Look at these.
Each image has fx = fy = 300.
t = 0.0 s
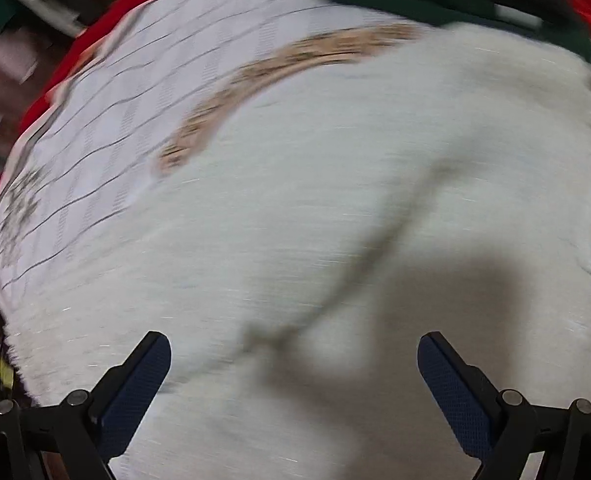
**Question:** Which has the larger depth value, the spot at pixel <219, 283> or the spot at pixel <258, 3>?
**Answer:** The spot at pixel <258, 3>

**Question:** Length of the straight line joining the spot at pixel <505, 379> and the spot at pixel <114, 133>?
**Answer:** 17.4 in

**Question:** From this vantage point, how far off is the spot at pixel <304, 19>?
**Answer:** 10.7 in

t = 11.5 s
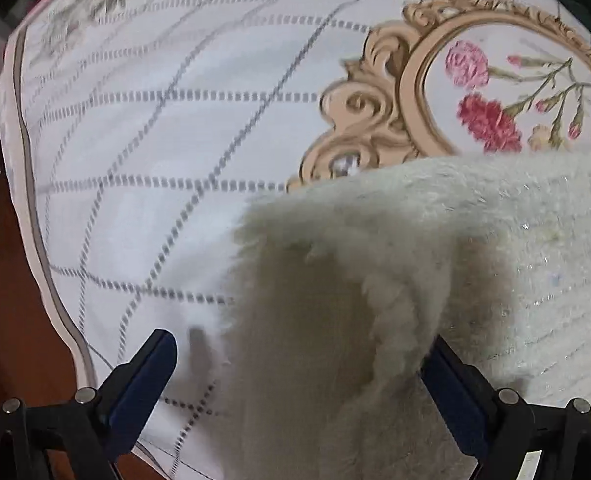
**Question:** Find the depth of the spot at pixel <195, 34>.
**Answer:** 4.7 in

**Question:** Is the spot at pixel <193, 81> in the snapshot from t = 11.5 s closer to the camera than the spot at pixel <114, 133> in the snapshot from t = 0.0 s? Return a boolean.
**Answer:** True

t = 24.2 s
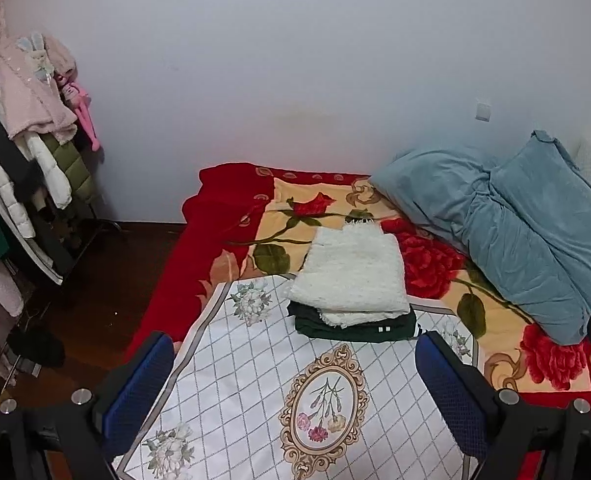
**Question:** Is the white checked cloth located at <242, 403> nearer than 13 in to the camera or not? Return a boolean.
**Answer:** False

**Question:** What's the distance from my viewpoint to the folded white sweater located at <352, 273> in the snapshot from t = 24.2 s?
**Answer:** 30.4 in

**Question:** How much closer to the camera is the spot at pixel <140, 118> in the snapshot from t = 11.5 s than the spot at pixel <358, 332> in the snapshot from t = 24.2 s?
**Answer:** 27.2 in

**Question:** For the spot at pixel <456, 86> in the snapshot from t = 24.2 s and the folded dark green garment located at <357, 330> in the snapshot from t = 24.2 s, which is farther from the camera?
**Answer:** The spot at pixel <456, 86> in the snapshot from t = 24.2 s

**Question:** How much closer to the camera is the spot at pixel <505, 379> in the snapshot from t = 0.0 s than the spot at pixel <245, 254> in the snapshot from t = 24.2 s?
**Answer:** 36.3 in

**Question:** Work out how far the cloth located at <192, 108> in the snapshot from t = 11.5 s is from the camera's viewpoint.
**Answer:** 4.3 in

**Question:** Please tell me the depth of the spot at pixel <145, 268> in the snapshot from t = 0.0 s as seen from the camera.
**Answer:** 9.0 in

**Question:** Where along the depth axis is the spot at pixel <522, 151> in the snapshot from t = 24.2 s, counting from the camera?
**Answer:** 36.2 in

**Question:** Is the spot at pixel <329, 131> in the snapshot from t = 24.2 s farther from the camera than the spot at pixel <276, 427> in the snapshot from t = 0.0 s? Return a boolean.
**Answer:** True

